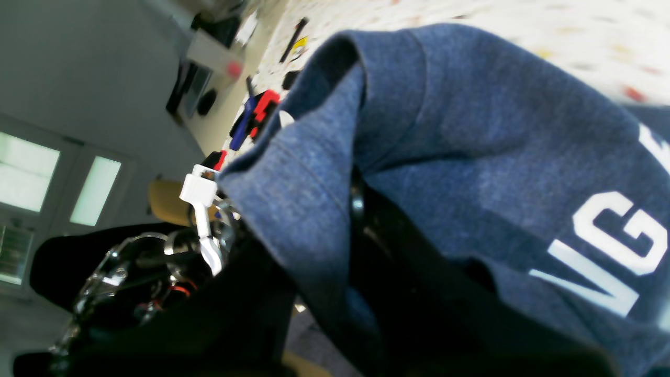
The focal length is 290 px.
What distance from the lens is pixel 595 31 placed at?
7.85 inches

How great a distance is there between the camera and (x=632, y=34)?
0.604ft

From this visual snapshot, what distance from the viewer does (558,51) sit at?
0.692 ft

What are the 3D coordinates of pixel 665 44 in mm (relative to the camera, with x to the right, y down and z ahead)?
(202, -89, 171)

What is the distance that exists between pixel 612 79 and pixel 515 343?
0.223 m

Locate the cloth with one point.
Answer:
(471, 156)

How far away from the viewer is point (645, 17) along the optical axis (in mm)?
182

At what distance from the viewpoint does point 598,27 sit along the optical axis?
0.199m

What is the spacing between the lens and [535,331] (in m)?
0.051

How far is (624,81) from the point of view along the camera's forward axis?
17.8 cm

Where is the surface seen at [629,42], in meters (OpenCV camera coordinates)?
(0.192, -0.096, 0.183)

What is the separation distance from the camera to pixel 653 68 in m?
0.171
